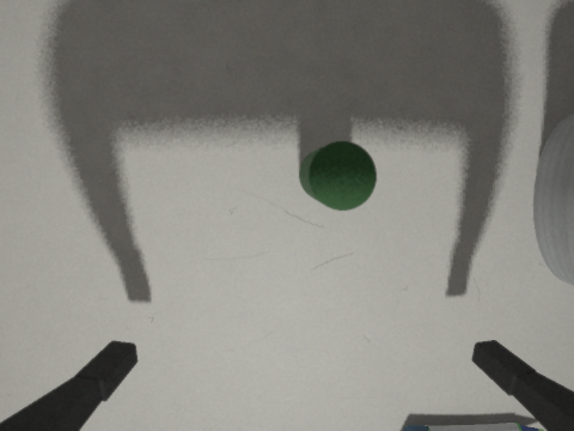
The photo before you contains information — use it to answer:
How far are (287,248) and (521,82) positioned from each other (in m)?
0.12

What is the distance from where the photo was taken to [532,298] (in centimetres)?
13.0

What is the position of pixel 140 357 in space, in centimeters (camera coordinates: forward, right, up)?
(12.5, -5.6, -5.5)

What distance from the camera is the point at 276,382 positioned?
128 mm

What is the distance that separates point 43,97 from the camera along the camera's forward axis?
0.11 meters

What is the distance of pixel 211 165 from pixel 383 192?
0.194ft

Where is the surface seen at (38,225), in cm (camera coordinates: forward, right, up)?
(11.6, -9.6, -0.4)

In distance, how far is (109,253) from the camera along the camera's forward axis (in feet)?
0.39

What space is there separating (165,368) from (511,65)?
0.18 metres

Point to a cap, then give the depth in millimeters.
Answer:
(339, 175), 90 millimeters

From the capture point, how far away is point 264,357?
0.13 meters

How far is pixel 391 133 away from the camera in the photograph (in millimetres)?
119

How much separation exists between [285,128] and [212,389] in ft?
0.33

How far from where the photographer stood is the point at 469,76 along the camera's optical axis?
0.386ft

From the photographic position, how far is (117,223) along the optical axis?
4.64 inches
